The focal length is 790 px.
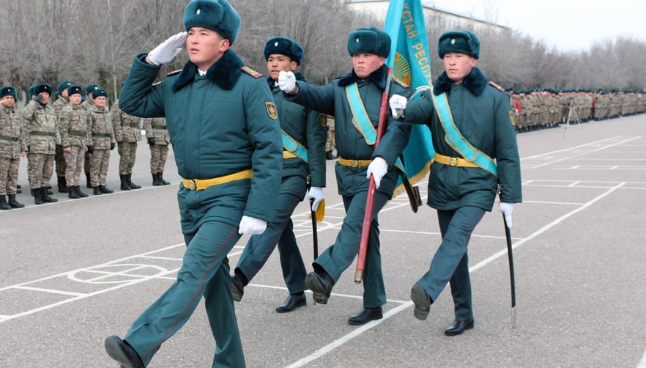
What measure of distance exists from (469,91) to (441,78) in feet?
0.81

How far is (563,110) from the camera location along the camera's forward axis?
4609cm

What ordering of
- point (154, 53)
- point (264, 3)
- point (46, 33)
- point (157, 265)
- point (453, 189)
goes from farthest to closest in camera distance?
1. point (264, 3)
2. point (46, 33)
3. point (157, 265)
4. point (453, 189)
5. point (154, 53)

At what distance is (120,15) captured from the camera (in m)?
34.9

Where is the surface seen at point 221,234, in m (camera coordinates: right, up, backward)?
(-0.57, -0.28, -4.40)

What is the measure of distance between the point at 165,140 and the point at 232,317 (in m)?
11.5

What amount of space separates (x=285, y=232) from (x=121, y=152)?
9.74 metres

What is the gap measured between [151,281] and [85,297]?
731mm

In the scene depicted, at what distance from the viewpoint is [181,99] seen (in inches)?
181

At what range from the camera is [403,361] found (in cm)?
516

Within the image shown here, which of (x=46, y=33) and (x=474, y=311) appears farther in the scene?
(x=46, y=33)

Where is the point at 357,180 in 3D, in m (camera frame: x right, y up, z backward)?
(0.26, 0.02, -6.04)

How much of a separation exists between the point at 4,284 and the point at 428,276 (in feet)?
13.6

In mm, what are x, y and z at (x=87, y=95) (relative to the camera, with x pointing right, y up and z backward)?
(-4739, 1777, -15739)

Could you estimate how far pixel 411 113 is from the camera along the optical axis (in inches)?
227

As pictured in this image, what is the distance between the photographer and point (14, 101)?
528 inches

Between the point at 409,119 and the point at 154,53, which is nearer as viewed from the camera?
the point at 154,53

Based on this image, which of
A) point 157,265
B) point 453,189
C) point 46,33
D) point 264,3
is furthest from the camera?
point 264,3

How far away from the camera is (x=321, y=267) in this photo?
532 centimetres

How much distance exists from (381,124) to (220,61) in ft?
5.73

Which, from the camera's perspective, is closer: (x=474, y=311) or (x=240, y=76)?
(x=240, y=76)

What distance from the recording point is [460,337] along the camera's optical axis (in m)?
5.72

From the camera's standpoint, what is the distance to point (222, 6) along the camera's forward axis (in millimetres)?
4544
